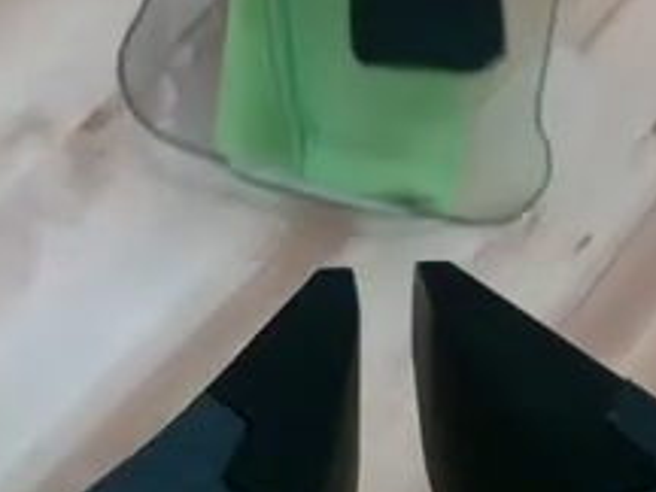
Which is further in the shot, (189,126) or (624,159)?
(624,159)

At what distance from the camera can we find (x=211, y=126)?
18.19 inches

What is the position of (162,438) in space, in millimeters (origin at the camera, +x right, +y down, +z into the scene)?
(-11, 13, 68)

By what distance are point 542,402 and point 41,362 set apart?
1.261ft

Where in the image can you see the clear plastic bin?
[174,37]

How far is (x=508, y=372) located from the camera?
0.079m

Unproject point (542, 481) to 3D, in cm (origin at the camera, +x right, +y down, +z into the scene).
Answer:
(1.4, 1.5, 6.8)

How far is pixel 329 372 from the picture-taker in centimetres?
7.9

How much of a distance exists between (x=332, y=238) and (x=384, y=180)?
0.037m

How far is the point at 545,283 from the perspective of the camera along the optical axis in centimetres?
48.5

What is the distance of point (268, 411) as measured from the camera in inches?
2.80

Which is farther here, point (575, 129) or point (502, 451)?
point (575, 129)

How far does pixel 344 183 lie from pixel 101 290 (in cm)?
12.2

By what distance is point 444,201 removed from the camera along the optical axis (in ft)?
1.570

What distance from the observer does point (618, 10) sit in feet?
1.704

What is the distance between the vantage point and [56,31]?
45.4 cm

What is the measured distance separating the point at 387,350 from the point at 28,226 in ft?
0.566

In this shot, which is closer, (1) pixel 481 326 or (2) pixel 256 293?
(1) pixel 481 326
